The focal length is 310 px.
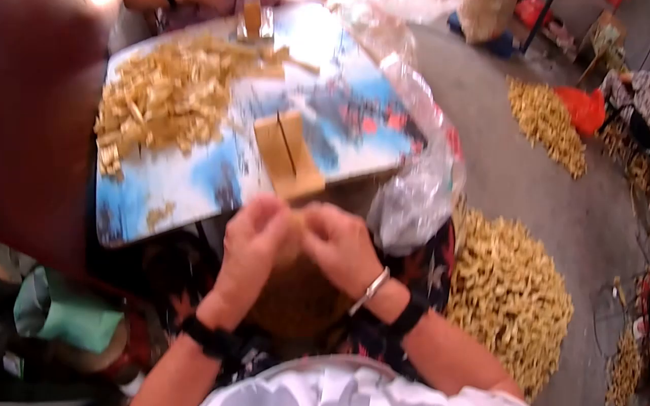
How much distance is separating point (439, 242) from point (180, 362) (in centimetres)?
42.6

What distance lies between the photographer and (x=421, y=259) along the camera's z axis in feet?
1.608

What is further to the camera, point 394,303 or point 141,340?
point 141,340

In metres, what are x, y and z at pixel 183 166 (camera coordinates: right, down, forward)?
(-0.229, -0.066, 0.478)

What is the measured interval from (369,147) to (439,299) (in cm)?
27.6

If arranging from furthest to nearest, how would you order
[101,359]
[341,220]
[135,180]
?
[101,359]
[135,180]
[341,220]

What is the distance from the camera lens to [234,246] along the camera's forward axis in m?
0.320

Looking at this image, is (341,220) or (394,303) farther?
(341,220)

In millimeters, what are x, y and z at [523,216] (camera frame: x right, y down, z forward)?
(798, 18, 1067)

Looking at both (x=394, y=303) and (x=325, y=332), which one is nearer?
(x=394, y=303)

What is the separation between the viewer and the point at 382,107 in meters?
0.575

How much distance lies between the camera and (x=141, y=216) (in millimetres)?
430

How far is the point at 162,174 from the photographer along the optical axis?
1.542 ft

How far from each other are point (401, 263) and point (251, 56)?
0.502 meters

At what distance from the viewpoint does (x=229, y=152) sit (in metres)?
0.496

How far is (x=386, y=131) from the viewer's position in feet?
1.804

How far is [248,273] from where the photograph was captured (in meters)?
0.315

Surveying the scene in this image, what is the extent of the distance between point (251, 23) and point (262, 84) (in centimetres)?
19.0

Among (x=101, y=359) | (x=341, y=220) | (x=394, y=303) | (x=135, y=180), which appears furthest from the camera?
(x=101, y=359)

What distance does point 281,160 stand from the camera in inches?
18.39

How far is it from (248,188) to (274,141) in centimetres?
8.2

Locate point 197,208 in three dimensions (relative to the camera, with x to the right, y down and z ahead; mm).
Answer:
(-190, 4, 444)

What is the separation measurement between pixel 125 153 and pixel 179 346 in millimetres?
380
